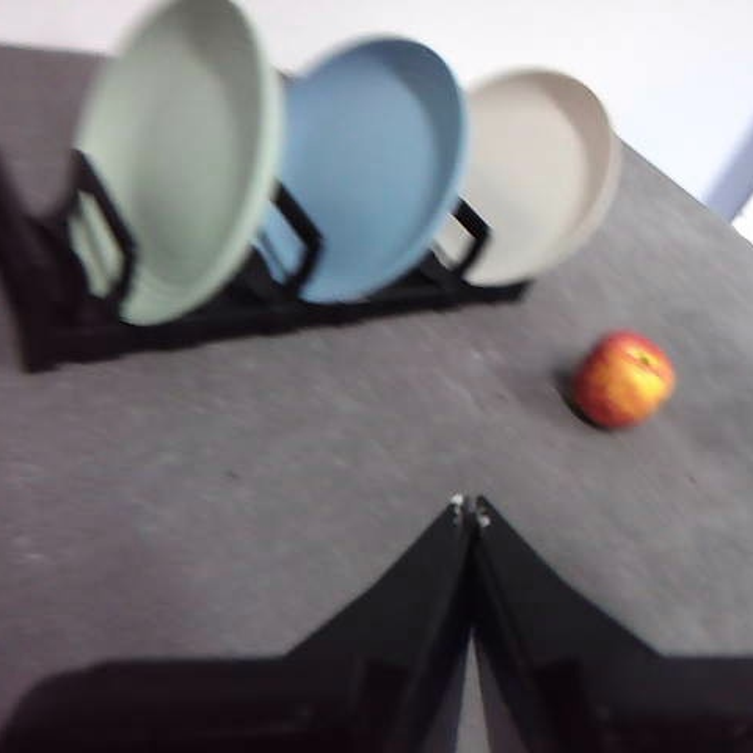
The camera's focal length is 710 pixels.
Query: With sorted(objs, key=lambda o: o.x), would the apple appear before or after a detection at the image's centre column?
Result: after
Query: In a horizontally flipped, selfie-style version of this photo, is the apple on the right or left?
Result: left
